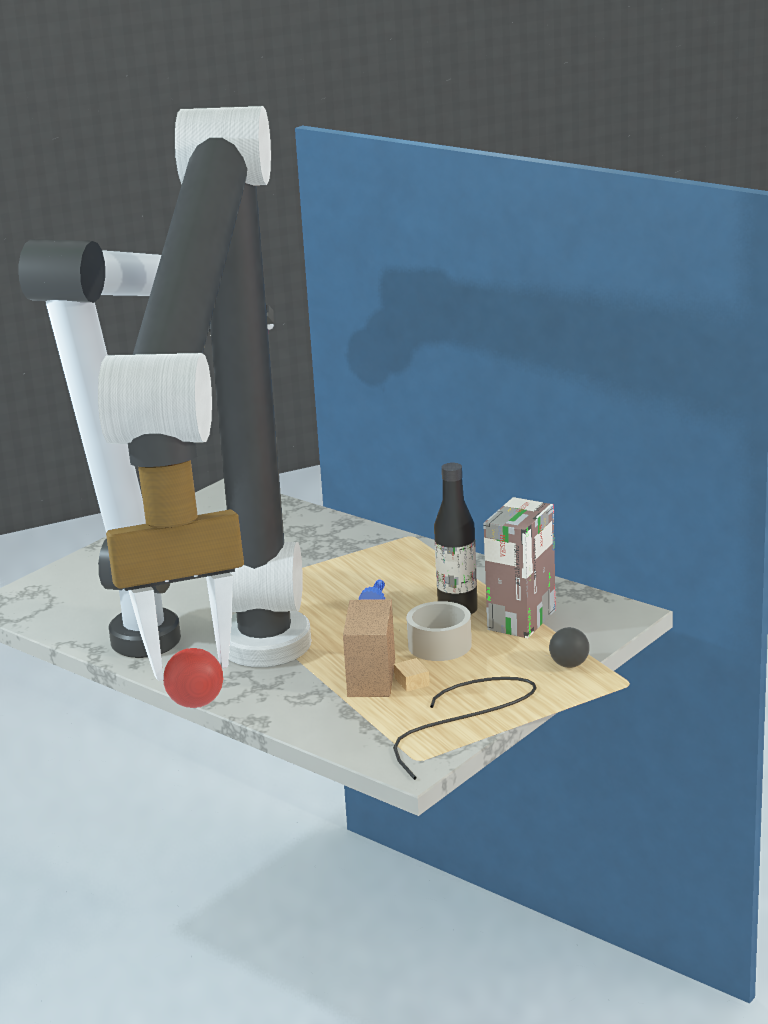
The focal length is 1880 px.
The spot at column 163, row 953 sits 3.54 metres from the camera.
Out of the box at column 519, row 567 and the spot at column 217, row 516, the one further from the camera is the box at column 519, row 567.
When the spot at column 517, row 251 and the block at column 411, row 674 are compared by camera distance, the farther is the spot at column 517, row 251.
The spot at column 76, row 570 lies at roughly 3.02 metres from the camera.
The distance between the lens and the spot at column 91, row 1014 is 3.39 metres.
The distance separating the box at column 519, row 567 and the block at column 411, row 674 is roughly 0.23 metres.
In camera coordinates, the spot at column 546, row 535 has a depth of 2.72 metres.
